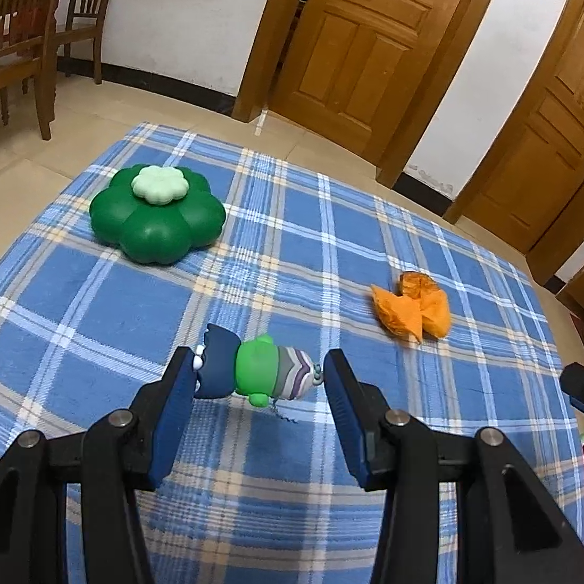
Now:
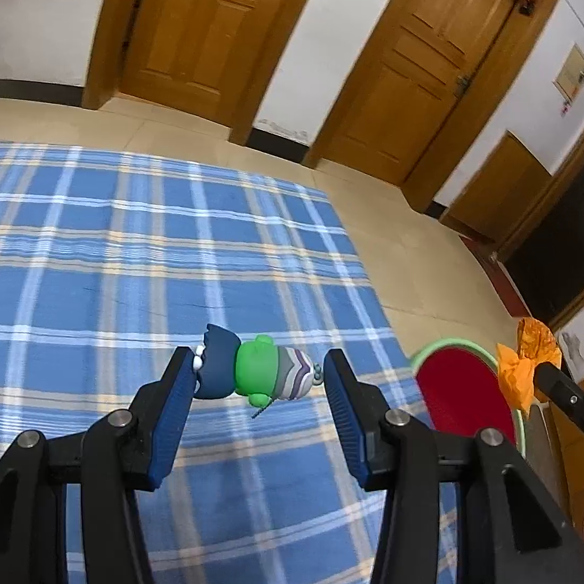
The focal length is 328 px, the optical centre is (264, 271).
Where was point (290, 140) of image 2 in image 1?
[436, 191]
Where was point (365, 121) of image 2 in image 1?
[505, 182]
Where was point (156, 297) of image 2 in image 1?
[447, 380]
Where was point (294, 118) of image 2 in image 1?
[443, 169]
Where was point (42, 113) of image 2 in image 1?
[190, 114]
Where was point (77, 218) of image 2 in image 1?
[355, 270]
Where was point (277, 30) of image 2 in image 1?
[437, 76]
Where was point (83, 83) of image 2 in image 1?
[235, 93]
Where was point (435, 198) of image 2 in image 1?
[557, 272]
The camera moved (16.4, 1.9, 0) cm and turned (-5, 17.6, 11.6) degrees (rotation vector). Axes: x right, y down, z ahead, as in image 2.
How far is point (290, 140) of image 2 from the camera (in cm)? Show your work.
Same point in image 1: (436, 191)
Lens distortion: too large to triangulate
Estimated depth ≈ 174.7 cm
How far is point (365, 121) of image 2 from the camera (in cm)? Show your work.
Same point in image 1: (505, 182)
Lens distortion: too large to triangulate
Estimated depth ≈ 187.9 cm
